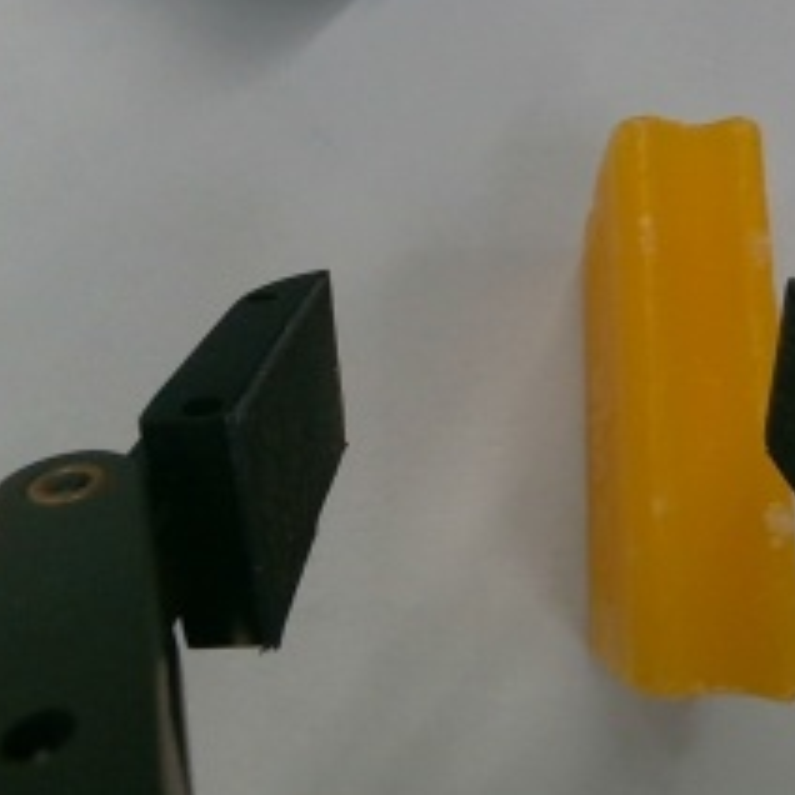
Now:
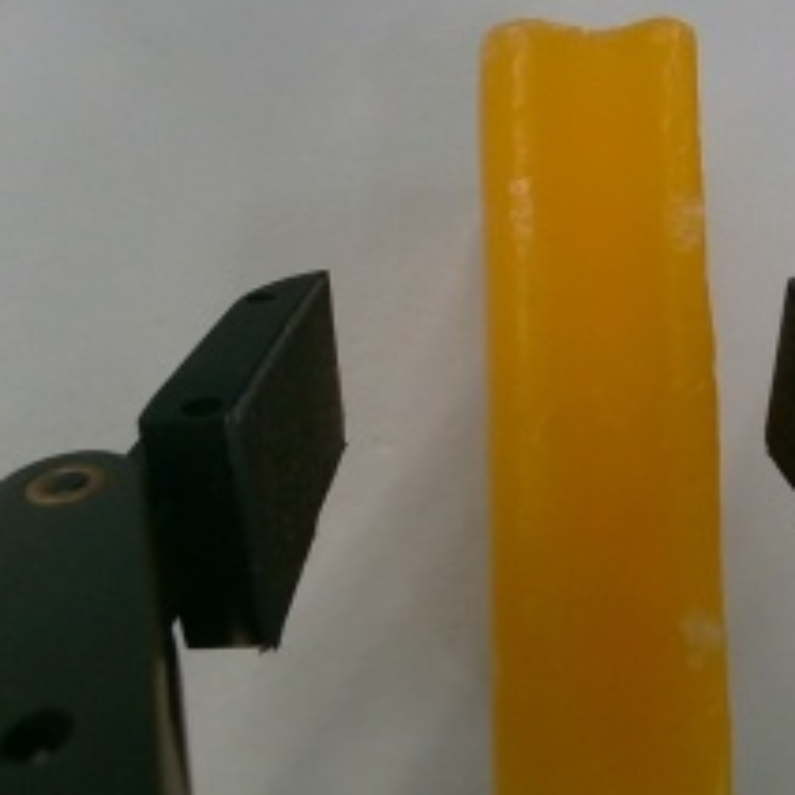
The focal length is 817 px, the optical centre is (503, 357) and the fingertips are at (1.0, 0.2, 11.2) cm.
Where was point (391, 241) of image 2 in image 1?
[502, 289]
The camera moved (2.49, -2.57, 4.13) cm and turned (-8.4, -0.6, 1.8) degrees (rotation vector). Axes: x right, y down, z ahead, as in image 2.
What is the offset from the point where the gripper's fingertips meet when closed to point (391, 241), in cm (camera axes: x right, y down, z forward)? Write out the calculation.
In image 1: (502, 289)
Lens distortion: small
Without the rotation = (502, 289) rotated by (8.4, 0.6, -1.8) degrees = (507, 166)
Parallax in x = 507 − 391 = 116 px
Pixels from centre = 507 − 503 = 4 px
Depth = (focal length × move right − pixels from centre × move ahead) / parallax = (817 × 2.49 − 4 × 4.13) / 116 = (2034.33 − 16.52) / 116 = 2017.81 / 116 = 17.4 cm
Right of the camera = (x − centre x) × depth / focal length = (391 − 503) × 17.4 / 817 = -2.4 cm
Down from the camera = (y − centre y) × depth / focal length = (241 − 357) × 17.4 / 817 = -2.5 cm
Offset = (right, down, depth) − fingertips = (-2.4, -2.5, 17.4) − (1.0, 0.2, 11.2) = (-3.4, -2.7, 6.2) cm
Between the fingers? no
